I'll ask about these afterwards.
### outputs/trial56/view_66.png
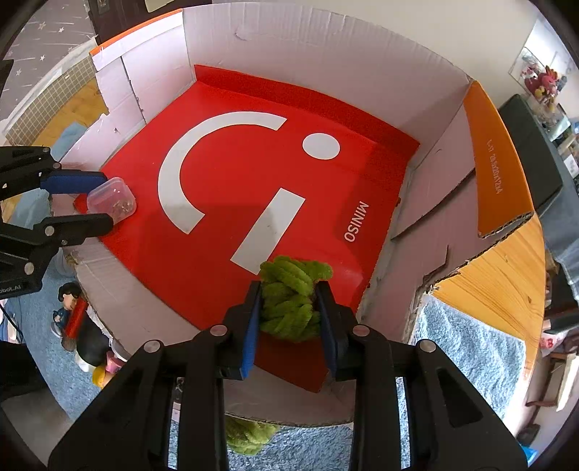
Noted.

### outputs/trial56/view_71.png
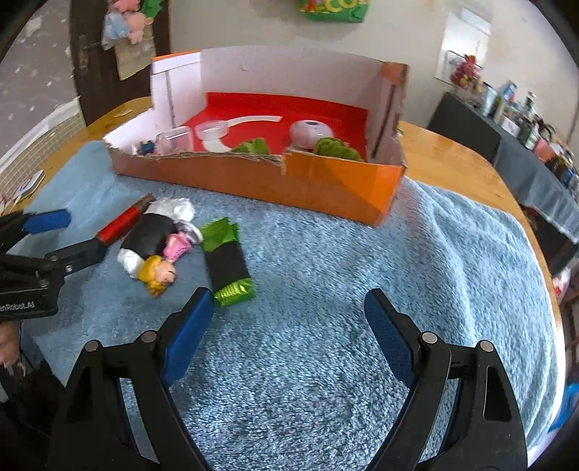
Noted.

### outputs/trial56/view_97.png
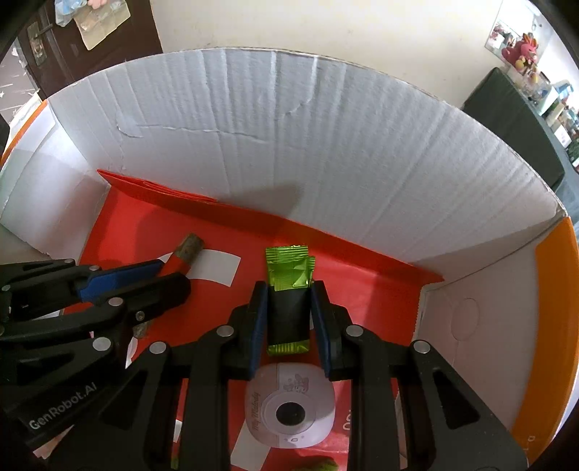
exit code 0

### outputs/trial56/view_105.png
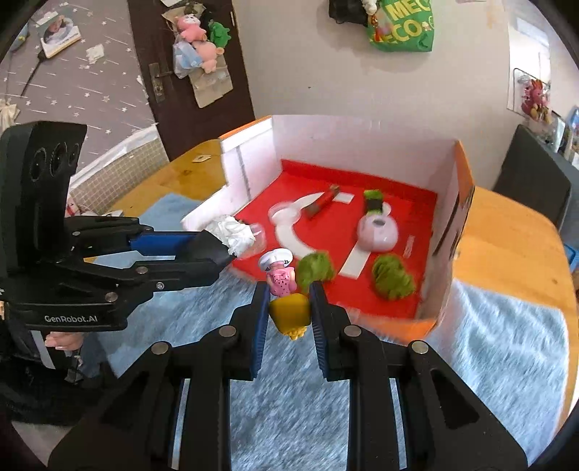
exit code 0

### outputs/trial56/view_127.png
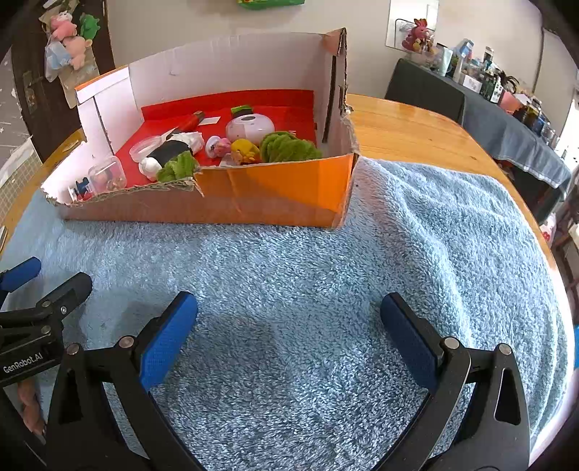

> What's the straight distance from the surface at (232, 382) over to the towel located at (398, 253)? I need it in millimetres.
99 mm.
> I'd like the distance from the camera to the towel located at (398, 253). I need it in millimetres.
106 mm.
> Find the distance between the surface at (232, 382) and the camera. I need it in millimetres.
73 mm.
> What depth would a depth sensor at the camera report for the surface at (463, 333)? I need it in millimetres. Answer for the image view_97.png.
94 mm.
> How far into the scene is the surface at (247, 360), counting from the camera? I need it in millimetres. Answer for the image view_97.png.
68 mm.
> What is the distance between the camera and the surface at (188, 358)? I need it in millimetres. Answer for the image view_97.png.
66 mm.
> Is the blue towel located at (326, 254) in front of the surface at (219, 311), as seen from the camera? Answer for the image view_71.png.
Nope.
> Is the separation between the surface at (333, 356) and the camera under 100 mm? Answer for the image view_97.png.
Yep.
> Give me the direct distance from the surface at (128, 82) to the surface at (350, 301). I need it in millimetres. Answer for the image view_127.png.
306 mm.
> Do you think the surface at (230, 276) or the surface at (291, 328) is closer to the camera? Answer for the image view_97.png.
The surface at (291, 328).
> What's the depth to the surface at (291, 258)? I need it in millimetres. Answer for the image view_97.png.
124 mm.
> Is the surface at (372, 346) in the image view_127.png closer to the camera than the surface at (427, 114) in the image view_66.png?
Yep.
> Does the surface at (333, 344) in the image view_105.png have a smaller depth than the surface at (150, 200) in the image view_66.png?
Yep.
